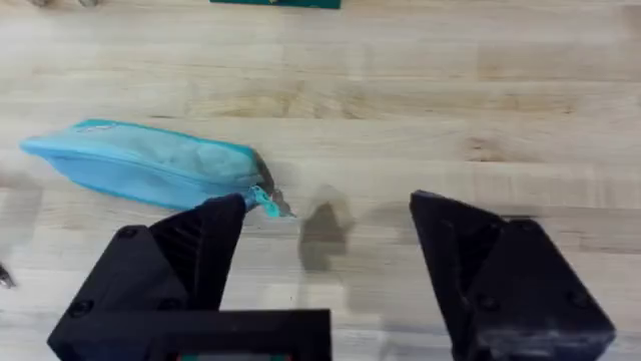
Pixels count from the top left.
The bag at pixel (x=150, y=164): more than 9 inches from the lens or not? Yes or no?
Yes.
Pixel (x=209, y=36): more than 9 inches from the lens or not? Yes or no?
Yes.
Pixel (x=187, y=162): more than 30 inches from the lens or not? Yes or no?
No.
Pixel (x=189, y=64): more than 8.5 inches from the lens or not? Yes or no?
Yes.
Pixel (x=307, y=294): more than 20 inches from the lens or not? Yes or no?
No.
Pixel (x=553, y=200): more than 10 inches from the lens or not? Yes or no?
Yes.
